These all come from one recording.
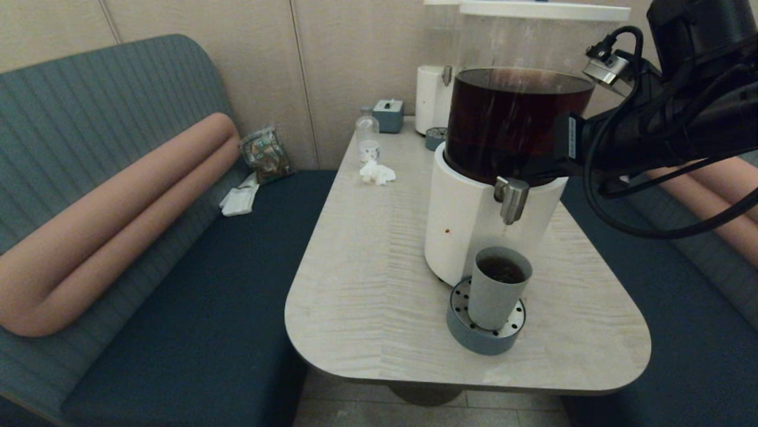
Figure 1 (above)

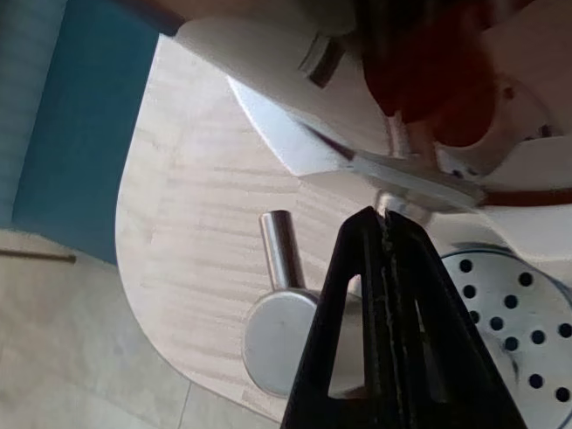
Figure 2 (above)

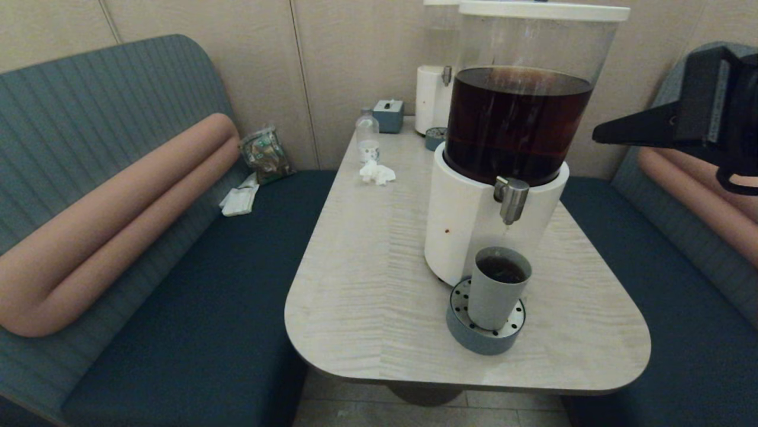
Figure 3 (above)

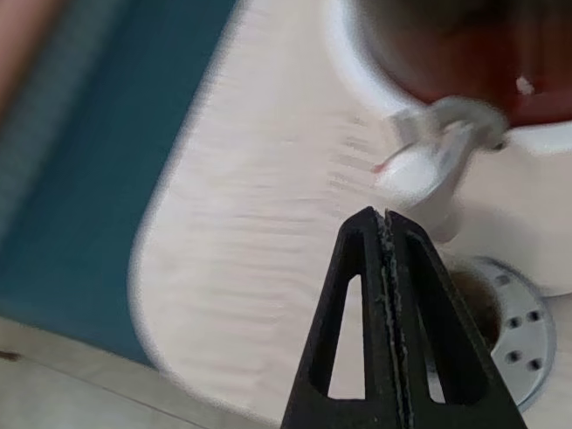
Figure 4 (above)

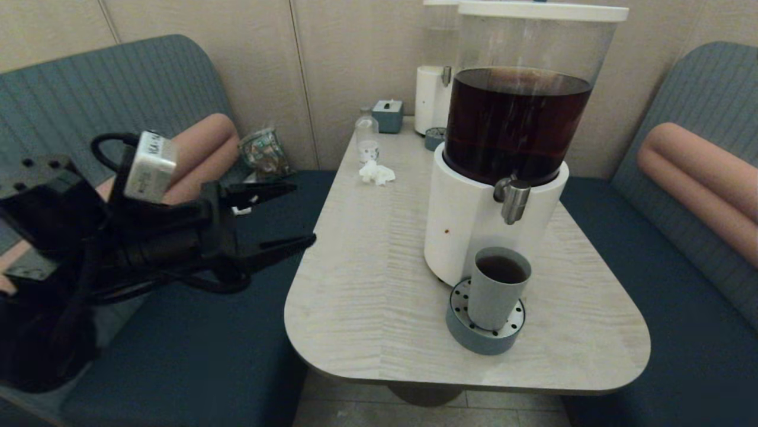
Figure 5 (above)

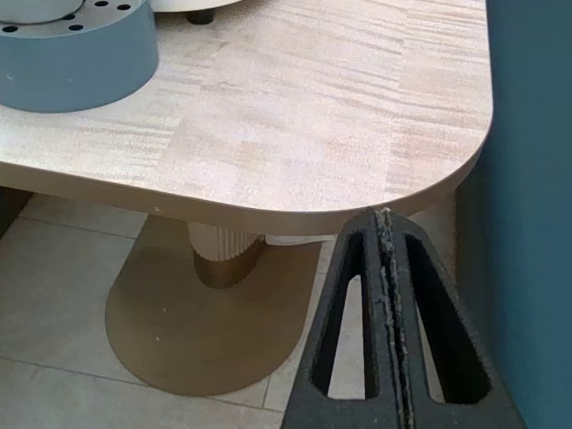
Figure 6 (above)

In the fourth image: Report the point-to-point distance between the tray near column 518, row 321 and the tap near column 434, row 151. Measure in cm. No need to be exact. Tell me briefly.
23 centimetres or so.
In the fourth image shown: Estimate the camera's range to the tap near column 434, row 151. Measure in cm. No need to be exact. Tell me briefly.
Roughly 20 centimetres from the viewpoint.
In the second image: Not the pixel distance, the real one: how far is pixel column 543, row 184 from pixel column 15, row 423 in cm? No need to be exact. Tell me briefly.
200 centimetres or so.
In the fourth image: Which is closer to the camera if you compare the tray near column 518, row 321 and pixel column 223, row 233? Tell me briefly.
Going with the tray near column 518, row 321.
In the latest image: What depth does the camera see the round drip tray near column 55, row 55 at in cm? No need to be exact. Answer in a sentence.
That's 33 centimetres.
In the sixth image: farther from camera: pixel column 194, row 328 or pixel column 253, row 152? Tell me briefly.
Pixel column 194, row 328, by depth.
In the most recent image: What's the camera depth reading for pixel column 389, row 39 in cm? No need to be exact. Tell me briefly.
Maybe 44 centimetres.
